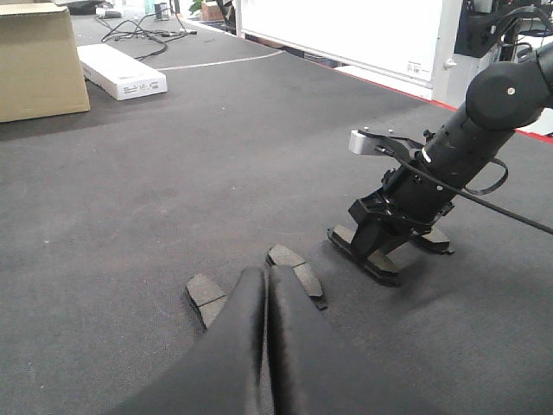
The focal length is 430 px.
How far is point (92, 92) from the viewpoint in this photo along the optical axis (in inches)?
46.61

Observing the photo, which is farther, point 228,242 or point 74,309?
point 228,242

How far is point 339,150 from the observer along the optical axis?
0.826m

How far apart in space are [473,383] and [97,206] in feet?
1.768

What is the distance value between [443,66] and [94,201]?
86.4 centimetres

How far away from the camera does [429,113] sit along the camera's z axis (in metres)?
0.993

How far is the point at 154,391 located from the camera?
0.065 meters

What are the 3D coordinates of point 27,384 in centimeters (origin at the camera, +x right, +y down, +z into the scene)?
(-21.3, 17.5, 38.5)

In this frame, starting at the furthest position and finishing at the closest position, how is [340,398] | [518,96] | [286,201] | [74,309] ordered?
[286,201], [74,309], [518,96], [340,398]

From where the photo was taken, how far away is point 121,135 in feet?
2.983

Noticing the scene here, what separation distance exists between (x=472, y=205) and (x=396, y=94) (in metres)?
0.566

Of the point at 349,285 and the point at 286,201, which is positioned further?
the point at 286,201

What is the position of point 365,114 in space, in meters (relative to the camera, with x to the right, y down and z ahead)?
(0.234, -0.174, 1.002)

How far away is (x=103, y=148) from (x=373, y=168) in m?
0.523

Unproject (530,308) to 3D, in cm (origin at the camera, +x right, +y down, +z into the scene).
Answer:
(28.2, 12.8, 45.8)

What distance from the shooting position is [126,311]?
1.511 feet

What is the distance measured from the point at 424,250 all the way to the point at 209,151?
0.447 m

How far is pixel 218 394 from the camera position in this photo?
2.53 inches

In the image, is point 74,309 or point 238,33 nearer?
point 74,309

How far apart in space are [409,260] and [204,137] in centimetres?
52.0

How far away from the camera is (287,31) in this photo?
1.652 metres

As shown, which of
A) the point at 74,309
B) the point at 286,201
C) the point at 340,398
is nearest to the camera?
the point at 340,398

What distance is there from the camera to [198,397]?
0.064 meters
